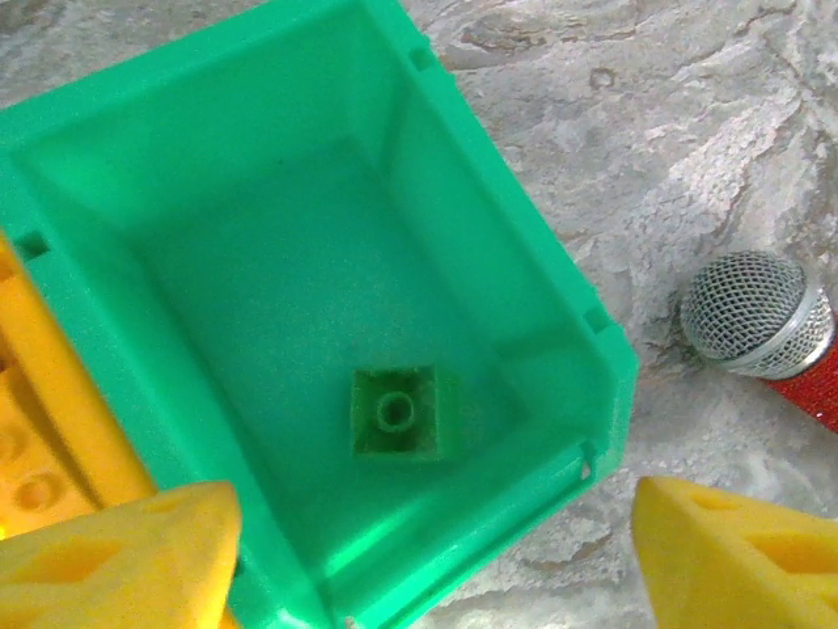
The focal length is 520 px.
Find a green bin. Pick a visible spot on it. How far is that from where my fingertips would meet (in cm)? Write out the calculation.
Where the fingertips would meet: at (432, 508), depth ≈ 9.3 cm
Green bin: at (595, 354), depth ≈ 14.3 cm
Ahead = object depth - fingertip depth = 14.3 - 9.3 = 5.0 cm
Right of the fingertips ≈ 4.6 cm
Down from the fingertips ≈ -2.4 cm
Distance = √(ahead² + right² + down²) = √(5.0² + 4.6² + (-2.4)²) = 7.2 cm
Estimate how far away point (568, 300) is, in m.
0.142
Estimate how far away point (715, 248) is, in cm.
24.0
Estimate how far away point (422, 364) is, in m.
0.208
